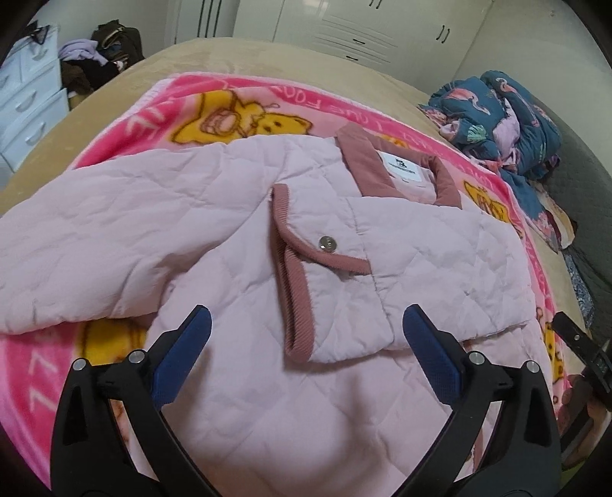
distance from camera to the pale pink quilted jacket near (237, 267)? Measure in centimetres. 16.9 cm
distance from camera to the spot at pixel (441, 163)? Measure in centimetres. 37.3 cm
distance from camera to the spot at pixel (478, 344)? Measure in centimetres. 19.7 cm
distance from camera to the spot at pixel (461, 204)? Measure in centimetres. 33.9 cm
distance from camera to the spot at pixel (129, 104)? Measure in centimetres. 32.3 cm
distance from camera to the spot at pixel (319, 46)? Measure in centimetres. 168.1 cm
